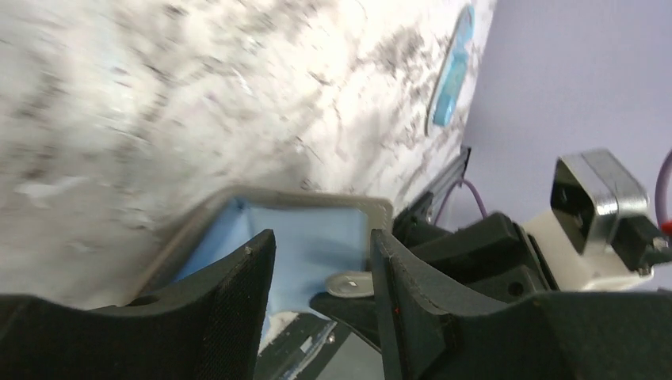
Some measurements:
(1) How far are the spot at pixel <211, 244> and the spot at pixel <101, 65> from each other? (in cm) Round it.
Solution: 8 centimetres or so.
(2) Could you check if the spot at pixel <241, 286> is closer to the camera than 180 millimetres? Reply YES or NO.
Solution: YES
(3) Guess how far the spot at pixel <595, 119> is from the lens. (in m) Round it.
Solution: Approximately 0.56 metres.
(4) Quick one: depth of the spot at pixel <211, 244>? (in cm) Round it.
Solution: Maybe 16 centimetres.
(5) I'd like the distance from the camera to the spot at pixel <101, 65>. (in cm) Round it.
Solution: Depth: 11 centimetres.
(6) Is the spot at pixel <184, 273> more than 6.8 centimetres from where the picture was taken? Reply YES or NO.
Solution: YES
